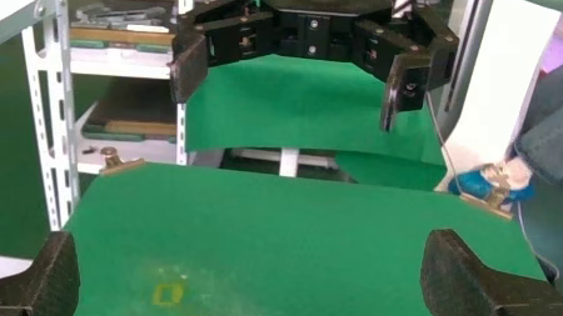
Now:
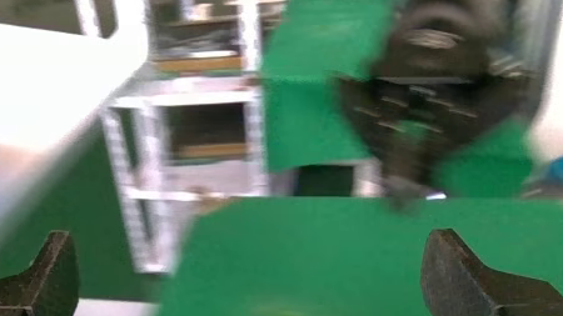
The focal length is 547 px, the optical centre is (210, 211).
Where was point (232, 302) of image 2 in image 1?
[124, 261]
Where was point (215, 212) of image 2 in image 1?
[119, 173]
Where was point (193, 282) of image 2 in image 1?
[88, 240]
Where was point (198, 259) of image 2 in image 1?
[96, 217]
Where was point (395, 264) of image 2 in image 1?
[294, 238]
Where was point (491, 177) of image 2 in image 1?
[400, 179]
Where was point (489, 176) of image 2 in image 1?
[399, 178]
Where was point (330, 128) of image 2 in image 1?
[254, 114]
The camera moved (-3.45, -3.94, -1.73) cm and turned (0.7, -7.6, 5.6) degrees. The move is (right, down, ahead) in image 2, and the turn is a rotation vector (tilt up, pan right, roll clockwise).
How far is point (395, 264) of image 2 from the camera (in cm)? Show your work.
Same point in image 1: (294, 238)
Lens distortion: small
Without the rotation = (294, 238) rotated by (-0.7, 7.6, -5.6) degrees = (373, 233)
Disparity in y = 233 - 264 = -31 px
Pixels from centre = 233 - 211 = 22 px
Depth = (focal length · move down - pixels from centre · move ahead) / disparity = (547 · (-3.94) - 22 · (-1.73)) / (-31) = (-2155.18 - (-38.06)) / (-31) = -2117.12 / (-31) = 68.3 cm
